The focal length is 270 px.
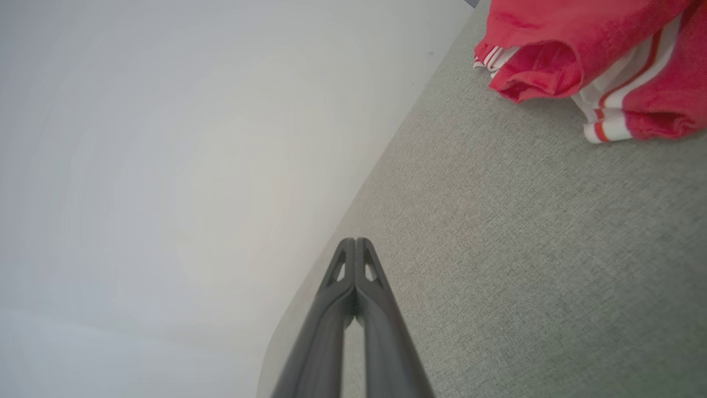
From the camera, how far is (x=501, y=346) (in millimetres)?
148

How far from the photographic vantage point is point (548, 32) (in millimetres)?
133

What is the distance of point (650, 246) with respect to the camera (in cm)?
10.8

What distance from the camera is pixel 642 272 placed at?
0.355ft

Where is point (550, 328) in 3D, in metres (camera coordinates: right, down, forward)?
(0.096, 0.053, 0.131)

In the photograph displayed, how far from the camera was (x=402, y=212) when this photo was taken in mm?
286

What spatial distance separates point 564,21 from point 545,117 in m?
0.06

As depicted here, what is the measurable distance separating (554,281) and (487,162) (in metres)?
0.10

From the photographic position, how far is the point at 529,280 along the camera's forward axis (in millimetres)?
146

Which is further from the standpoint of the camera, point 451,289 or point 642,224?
point 451,289

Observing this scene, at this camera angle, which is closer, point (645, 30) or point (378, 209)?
point (645, 30)

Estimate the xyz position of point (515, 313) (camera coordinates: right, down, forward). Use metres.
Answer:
(0.088, 0.051, 0.148)

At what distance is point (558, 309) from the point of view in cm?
13.1

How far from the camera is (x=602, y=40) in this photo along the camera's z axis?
0.360ft

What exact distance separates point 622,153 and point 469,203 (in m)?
0.09

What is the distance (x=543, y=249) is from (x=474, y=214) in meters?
0.06

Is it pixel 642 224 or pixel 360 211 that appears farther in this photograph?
pixel 360 211
